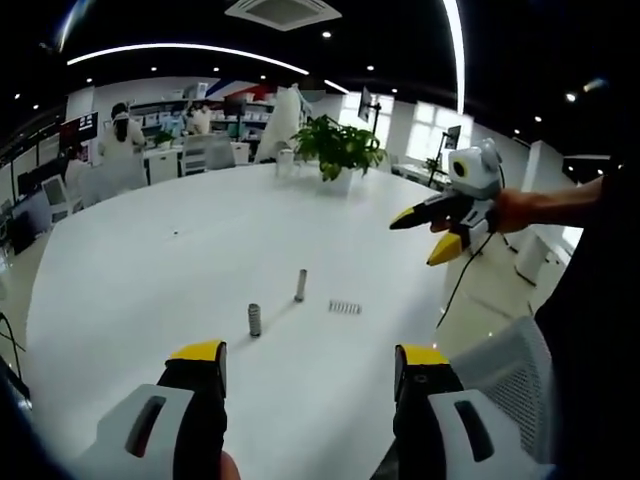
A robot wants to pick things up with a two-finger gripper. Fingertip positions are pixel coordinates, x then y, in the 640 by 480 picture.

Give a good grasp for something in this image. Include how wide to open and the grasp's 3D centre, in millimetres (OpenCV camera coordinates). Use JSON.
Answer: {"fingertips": [[243, 320], [266, 323]], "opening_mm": 30, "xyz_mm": [-76, 93, 253]}

